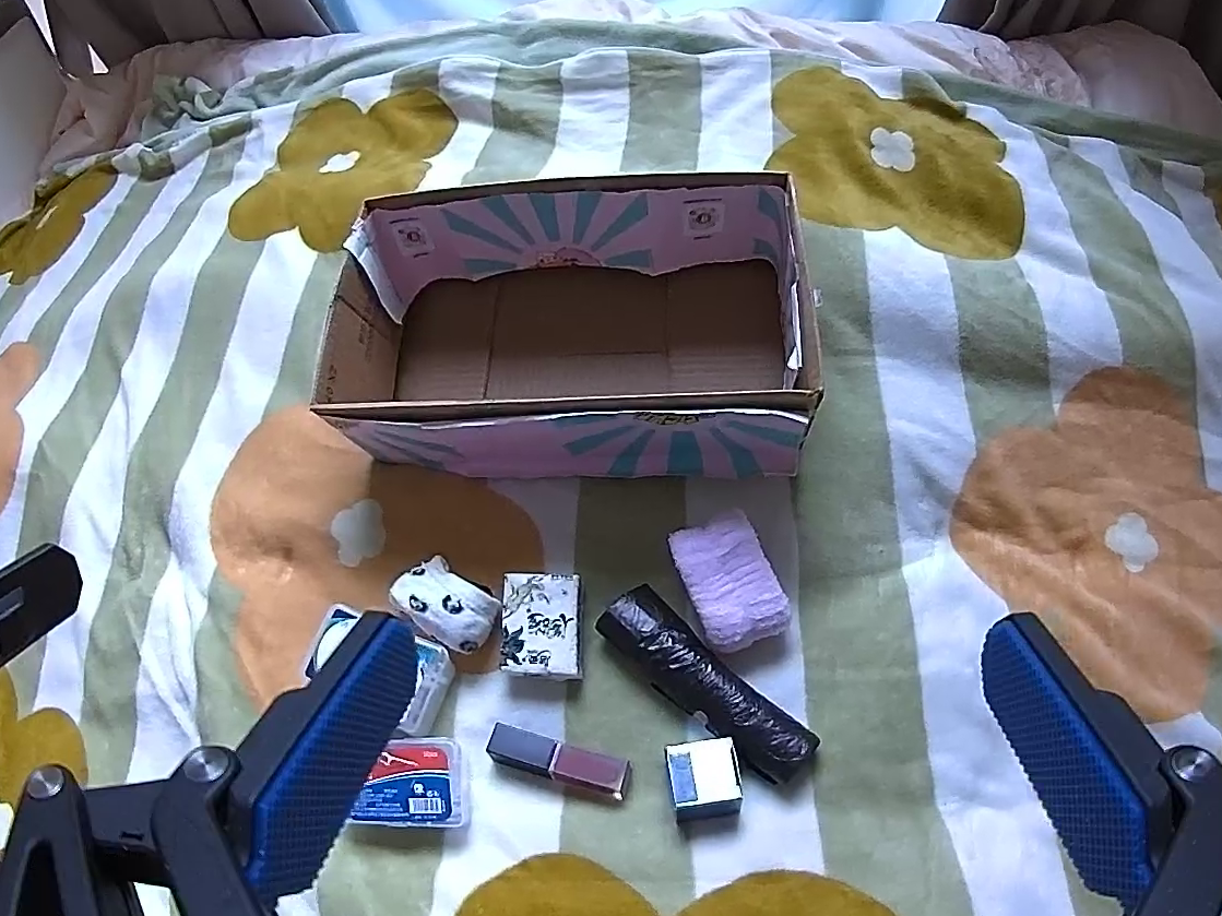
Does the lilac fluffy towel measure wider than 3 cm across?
Yes.
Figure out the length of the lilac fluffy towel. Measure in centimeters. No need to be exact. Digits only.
7
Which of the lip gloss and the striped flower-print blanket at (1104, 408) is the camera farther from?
striped flower-print blanket
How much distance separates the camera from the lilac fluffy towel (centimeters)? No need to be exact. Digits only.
37
